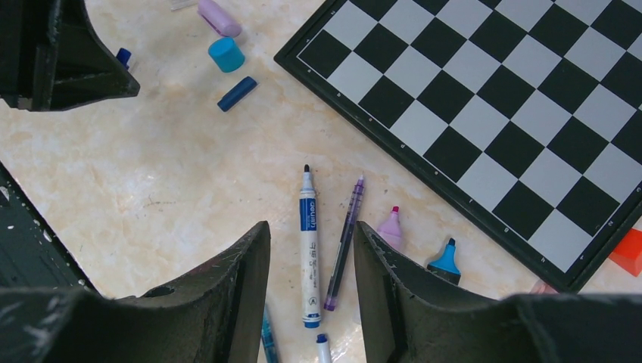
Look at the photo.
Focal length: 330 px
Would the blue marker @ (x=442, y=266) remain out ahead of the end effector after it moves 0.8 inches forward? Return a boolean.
true
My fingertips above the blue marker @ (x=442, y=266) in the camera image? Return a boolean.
true
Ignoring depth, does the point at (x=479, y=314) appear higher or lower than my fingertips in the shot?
lower
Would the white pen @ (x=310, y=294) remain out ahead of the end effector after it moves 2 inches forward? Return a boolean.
false
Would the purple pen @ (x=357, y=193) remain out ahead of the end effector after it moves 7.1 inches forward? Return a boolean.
false
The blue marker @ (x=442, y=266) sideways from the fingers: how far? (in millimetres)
right by 103
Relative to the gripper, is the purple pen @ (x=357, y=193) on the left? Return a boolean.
false
